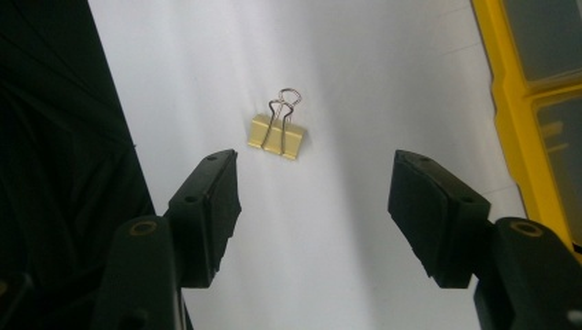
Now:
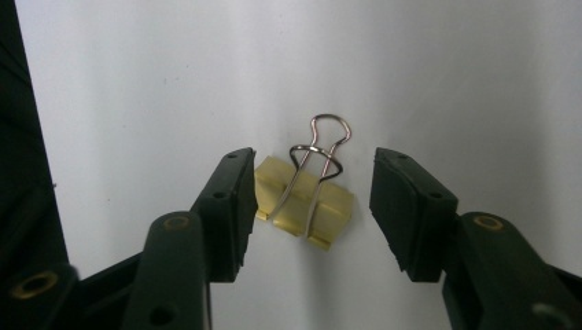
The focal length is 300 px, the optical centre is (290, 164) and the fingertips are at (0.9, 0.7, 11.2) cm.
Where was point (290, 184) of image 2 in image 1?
[270, 123]
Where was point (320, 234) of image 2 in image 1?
[288, 149]
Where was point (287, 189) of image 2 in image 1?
[269, 126]
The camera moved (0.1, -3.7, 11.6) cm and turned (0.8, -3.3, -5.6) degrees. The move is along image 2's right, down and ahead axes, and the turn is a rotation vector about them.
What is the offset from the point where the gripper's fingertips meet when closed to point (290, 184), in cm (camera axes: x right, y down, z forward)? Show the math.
Same point in image 1: (270, 123)
Lens distortion: small
Corrected for the turn = (270, 123) rotated by (-0.8, 3.3, 5.6) degrees = (291, 126)
Shift in y = 126 - 184 = -58 px
Pixels from centre = 126 - 164 = -38 px
Depth = (focal length × move down - pixels from centre × move ahead) / shift = (300 × (-3.7) - (-38) × 11.6) / (-58) = (-1110 - (-440.8)) / (-58) = -669.2 / (-58) = 11.5 cm
Right of the camera = (x - centre x) × depth / focal length = (290 - 290) × 11.5 / 300 = 0.0 cm
Down from the camera = (y - centre y) × depth / focal length = (184 - 164) × 11.5 / 300 = 0.8 cm
From the fingertips = (right, down, depth) - fingertips = (0.0, 0.8, 11.5) - (0.9, 0.7, 11.2) = (-0.9, 0.1, 0.3) cm
Is that point where the fingertips would close? yes
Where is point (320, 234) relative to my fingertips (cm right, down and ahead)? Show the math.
Same point in image 1: (288, 149)
Lens distortion: small
Corrected for the turn = (288, 149) rotated by (-0.8, 3.3, 5.6) degrees = (307, 154)
Shift in y = 154 - 234 = -80 px
Pixels from centre = 154 - 164 = -10 px
Depth = (focal length × move down - pixels from centre × move ahead) / shift = (300 × (-3.7) - (-10) × 11.6) / (-80) = (-1110 - (-116)) / (-80) = -994 / (-80) = 12.4 cm
Right of the camera = (x - centre x) × depth / focal length = (320 - 290) × 12.4 / 300 = 1.2 cm
Down from the camera = (y - centre y) × depth / focal length = (234 - 164) × 12.4 / 300 = 2.9 cm
From the fingertips = (right, down, depth) - fingertips = (1.2, 2.9, 12.4) - (0.9, 0.7, 11.2) = (0.3, 2.2, 1.2) cm
Is that point where the fingertips would close? no
